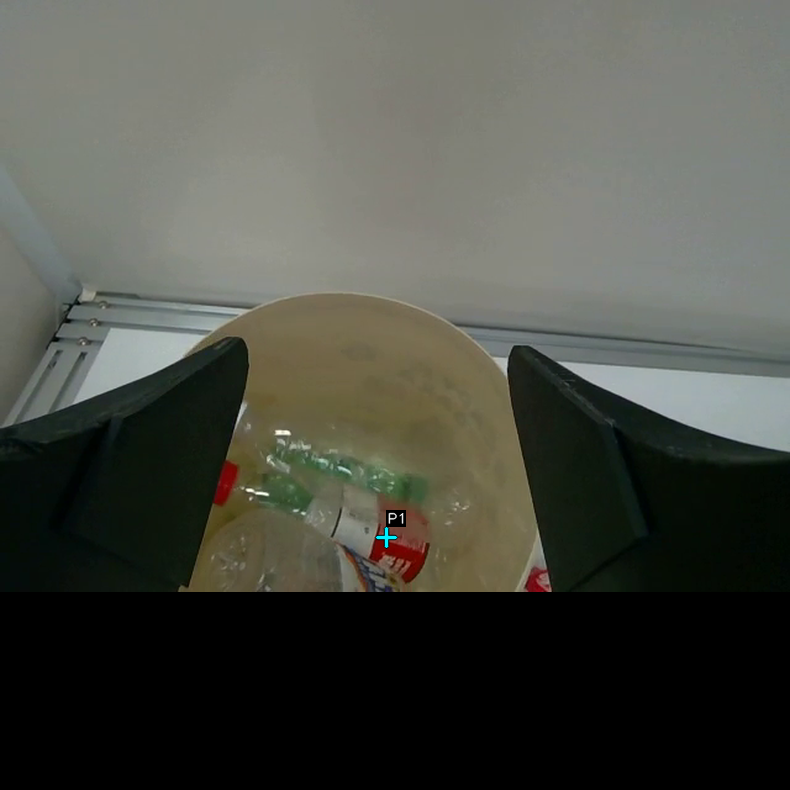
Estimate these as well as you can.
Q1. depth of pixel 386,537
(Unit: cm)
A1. 38.1 cm.

